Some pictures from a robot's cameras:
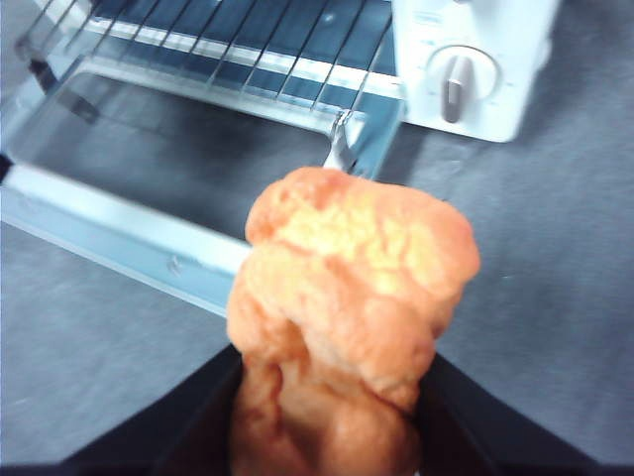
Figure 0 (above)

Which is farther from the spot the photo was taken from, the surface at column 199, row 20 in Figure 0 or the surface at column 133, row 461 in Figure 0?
The surface at column 199, row 20 in Figure 0

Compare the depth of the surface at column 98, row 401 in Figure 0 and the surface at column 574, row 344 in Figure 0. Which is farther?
The surface at column 98, row 401 in Figure 0

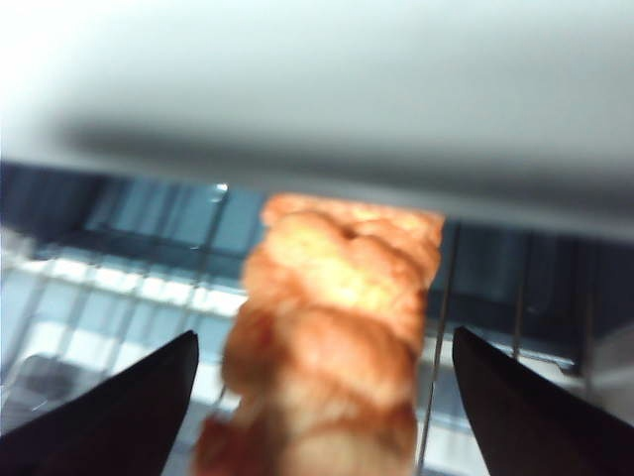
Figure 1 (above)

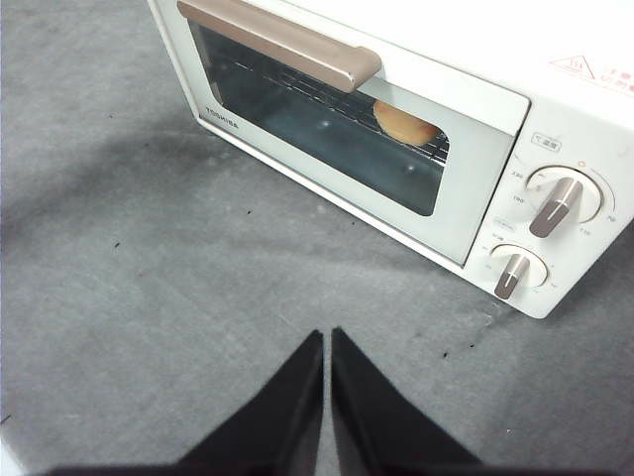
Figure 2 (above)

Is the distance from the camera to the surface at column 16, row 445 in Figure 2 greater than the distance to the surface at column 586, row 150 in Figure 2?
Yep

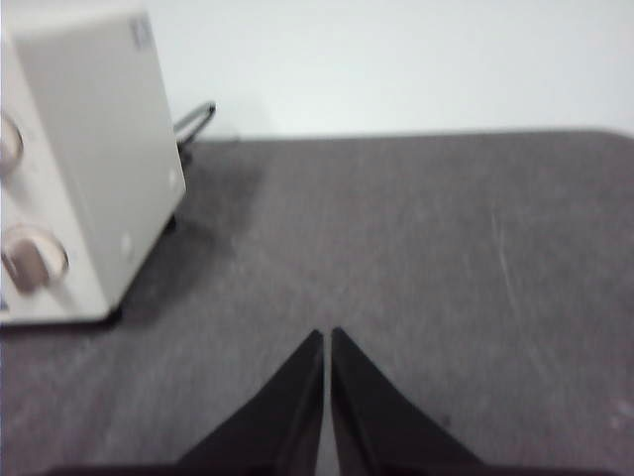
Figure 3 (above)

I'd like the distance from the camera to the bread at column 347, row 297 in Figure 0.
0.085 meters

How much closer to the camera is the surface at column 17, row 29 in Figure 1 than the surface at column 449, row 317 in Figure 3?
0.235 meters

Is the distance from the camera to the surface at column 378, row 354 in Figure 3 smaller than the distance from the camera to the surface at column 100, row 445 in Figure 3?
Nope

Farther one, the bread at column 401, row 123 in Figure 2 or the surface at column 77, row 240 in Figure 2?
The surface at column 77, row 240 in Figure 2

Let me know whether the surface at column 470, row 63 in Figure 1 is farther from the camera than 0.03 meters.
Yep

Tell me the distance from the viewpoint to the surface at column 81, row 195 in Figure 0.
0.305 meters

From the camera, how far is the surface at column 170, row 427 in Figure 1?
0.105 meters

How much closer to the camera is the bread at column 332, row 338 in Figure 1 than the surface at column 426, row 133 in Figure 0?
0.213 meters

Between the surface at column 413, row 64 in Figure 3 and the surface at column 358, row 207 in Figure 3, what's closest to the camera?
The surface at column 358, row 207 in Figure 3

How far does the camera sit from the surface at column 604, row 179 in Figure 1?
0.087 meters

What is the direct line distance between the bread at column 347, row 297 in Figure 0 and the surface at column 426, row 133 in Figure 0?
0.257 meters

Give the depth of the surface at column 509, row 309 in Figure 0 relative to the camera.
0.258 meters

